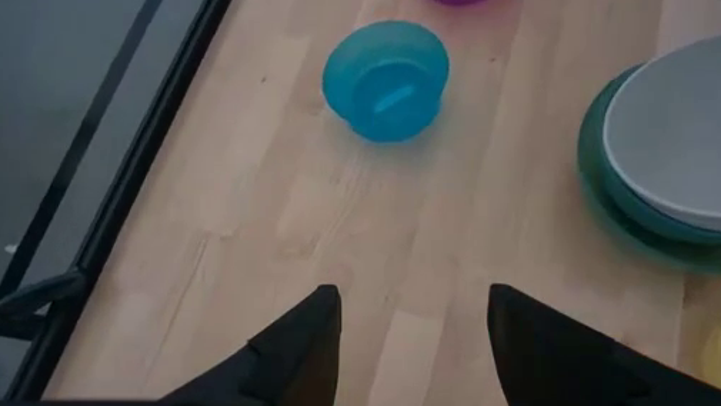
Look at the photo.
camera range to the point at [453, 360] - 36.7cm
more distant of the point at [594, 302] / the point at [261, 193] - The point at [261, 193]
how much farther the point at [66, 83] is than the point at [708, 79] - 144.4cm
the point at [166, 209] z distance from camera - 48.7cm
camera range to the point at [498, 313] - 9.7cm
